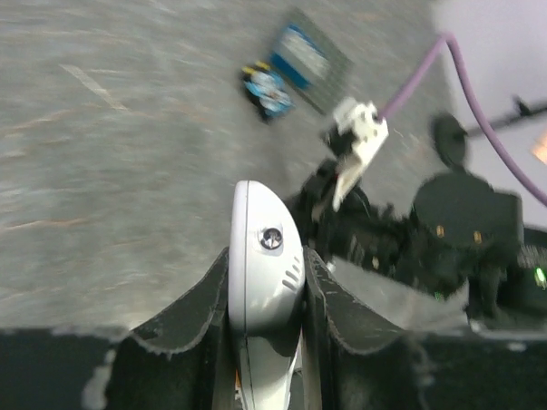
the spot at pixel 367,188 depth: 0.60 m.
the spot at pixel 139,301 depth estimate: 0.37 m.
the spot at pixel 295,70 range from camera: 0.52 m.
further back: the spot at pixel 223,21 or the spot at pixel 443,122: The spot at pixel 443,122.
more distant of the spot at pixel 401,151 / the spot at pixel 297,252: The spot at pixel 401,151.
